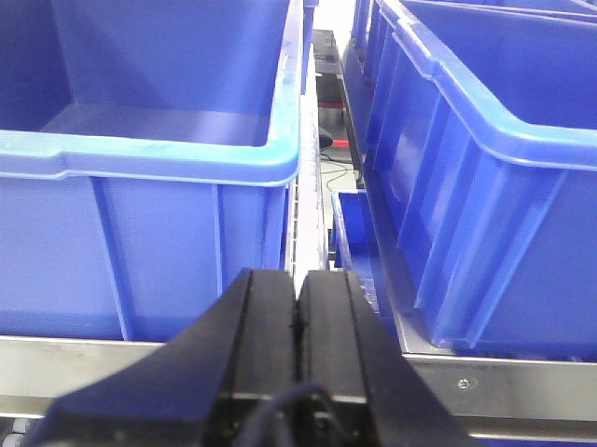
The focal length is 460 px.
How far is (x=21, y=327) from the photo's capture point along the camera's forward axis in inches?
12.49

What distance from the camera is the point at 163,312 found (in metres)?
0.311

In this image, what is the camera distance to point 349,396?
0.237 feet

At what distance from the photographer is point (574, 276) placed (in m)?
0.277

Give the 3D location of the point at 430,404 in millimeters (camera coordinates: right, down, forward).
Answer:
(21, 30, 69)

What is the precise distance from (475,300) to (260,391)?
0.845 feet

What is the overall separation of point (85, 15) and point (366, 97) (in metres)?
0.386

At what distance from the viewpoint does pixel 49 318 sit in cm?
31.3

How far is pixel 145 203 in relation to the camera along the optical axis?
250mm

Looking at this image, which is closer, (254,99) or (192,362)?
(192,362)

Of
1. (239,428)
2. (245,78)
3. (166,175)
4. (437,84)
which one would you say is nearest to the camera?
(239,428)

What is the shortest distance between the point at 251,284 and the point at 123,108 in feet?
1.982

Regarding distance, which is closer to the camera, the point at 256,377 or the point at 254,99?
the point at 256,377

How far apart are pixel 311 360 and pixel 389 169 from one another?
0.399 meters

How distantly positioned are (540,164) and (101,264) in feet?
0.815

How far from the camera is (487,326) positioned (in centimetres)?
30.3

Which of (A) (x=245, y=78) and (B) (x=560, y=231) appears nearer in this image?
(B) (x=560, y=231)

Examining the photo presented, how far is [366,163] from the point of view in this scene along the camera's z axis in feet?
1.777

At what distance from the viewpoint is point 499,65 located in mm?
537

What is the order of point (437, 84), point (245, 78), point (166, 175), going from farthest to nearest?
point (245, 78), point (437, 84), point (166, 175)

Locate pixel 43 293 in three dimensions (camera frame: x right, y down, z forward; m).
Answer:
(-0.157, 0.059, 0.298)

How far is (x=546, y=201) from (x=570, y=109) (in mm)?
390

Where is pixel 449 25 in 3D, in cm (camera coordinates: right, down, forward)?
(18.1, -19.9, 52.0)
